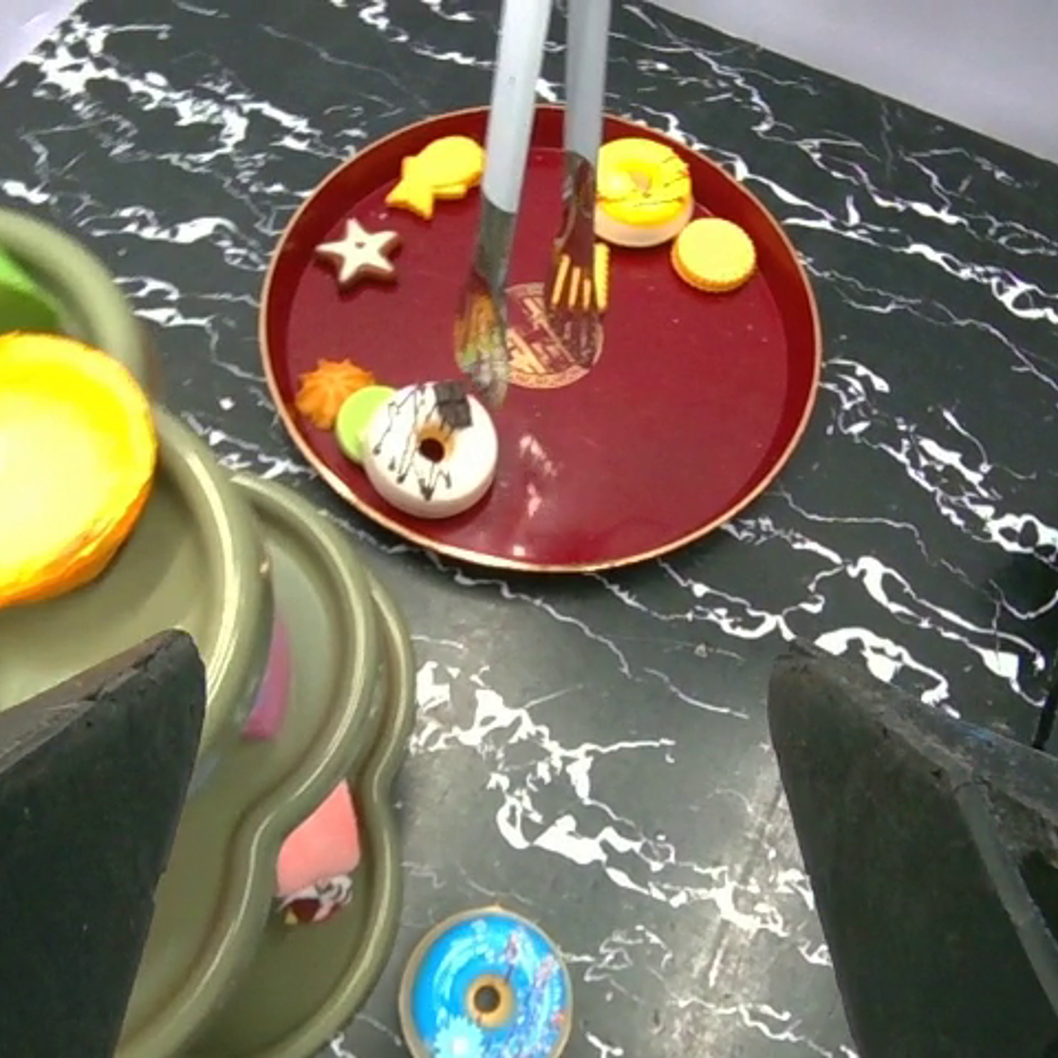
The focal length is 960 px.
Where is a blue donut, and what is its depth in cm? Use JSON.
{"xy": [486, 1001], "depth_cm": 38.7}
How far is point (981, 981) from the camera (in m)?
0.084
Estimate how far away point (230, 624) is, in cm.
20.1
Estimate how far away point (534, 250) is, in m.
0.560
